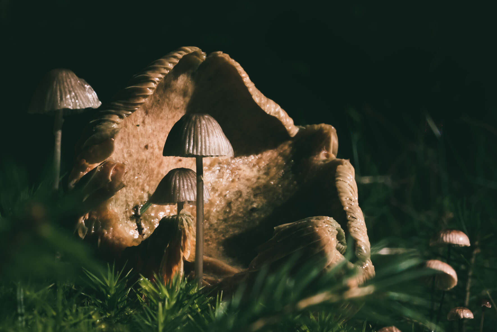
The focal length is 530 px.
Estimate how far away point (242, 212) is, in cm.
16.7
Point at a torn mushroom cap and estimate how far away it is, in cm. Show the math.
Location: (303, 242)
Edges: (251, 262), (344, 235)
Span in pixels = √((344 - 251)² + (262 - 235)²) = 97 px
Actual span ≈ 2.3 cm
Distance from the camera = focal length · actual span / span in pixels = 530 · 2.3 / 97 = 12.6 cm
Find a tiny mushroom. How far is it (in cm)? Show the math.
Location: (198, 146)
Edges: (196, 113), (200, 284)
Span in pixels = √((200 - 196)² + (284 - 113)²) = 171 px
Actual span ≈ 4.2 cm
Distance from the camera = focal length · actual span / span in pixels = 530 · 4.2 / 171 = 13.0 cm
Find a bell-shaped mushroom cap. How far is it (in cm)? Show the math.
Location: (63, 93)
Edges: (33, 95), (96, 93)
Span in pixels = √((96 - 33)² + (95 - 93)²) = 63 px
Actual span ≈ 1.6 cm
Distance from the camera = focal length · actual span / span in pixels = 530 · 1.6 / 63 = 13.5 cm
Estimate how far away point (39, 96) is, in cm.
13.1
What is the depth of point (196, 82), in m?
0.164
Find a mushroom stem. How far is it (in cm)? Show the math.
Location: (200, 222)
Edges: (198, 287), (200, 156)
Span in pixels = √((200 - 198)² + (287 - 156)²) = 131 px
Actual span ≈ 3.3 cm
Distance from the camera = focal length · actual span / span in pixels = 530 · 3.3 / 131 = 13.4 cm
